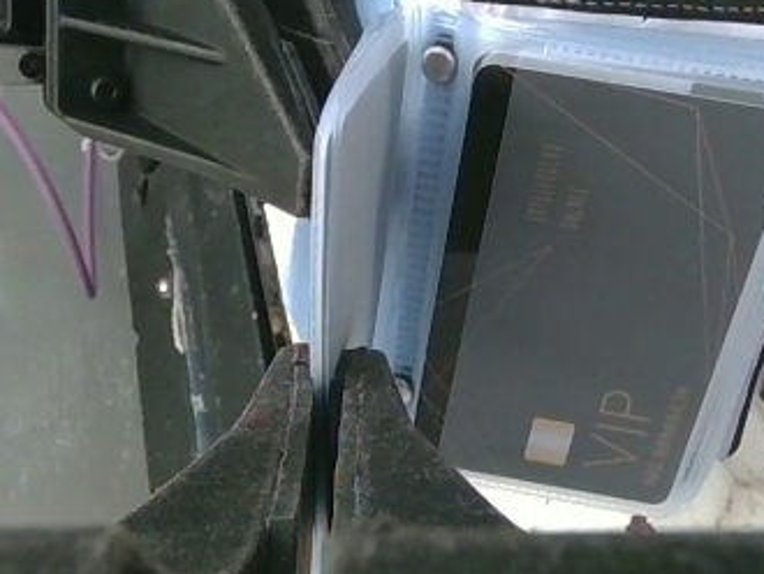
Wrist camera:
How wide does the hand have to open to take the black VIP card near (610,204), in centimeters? Probably around 5.4 cm.
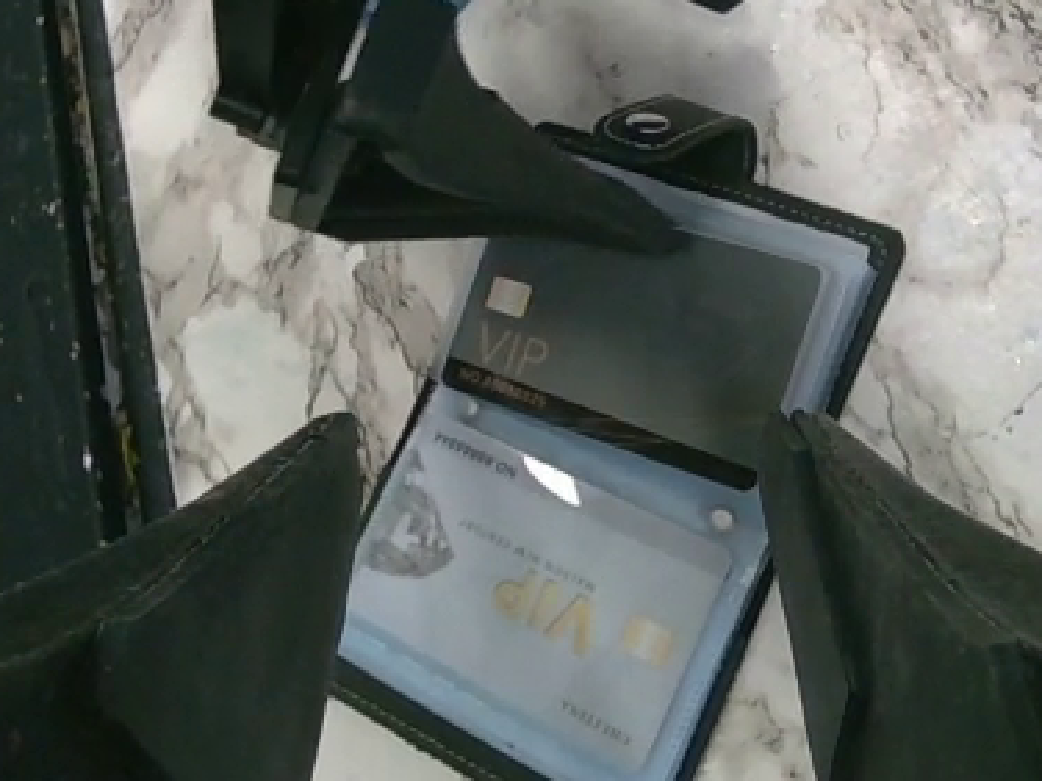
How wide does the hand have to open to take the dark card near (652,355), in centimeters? Probably around 4.5 cm.
